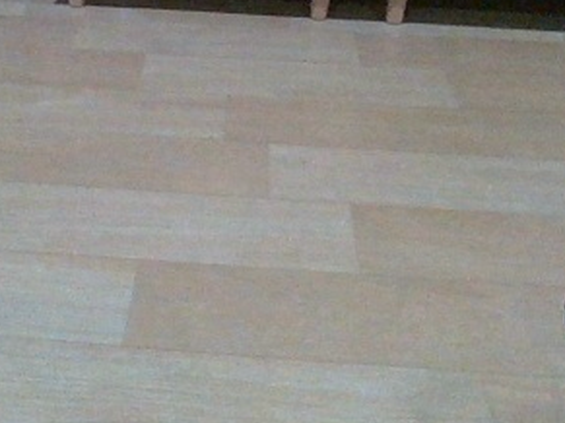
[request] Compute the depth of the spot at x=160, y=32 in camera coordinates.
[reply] 132.7cm from the camera.
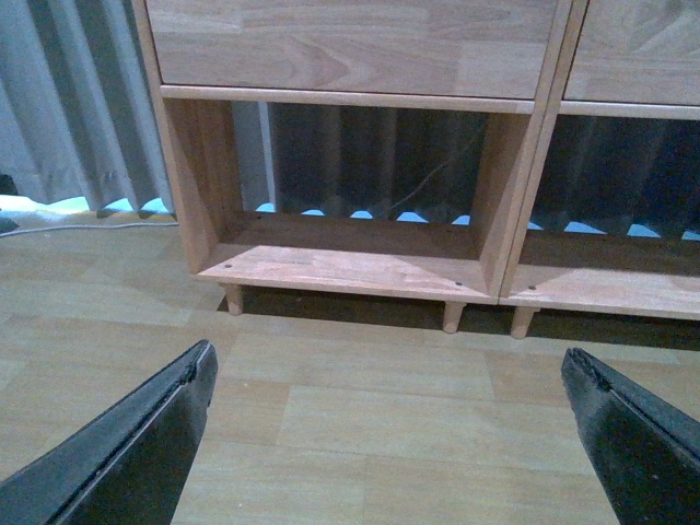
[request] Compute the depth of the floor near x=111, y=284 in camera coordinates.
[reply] 96.1cm from the camera.
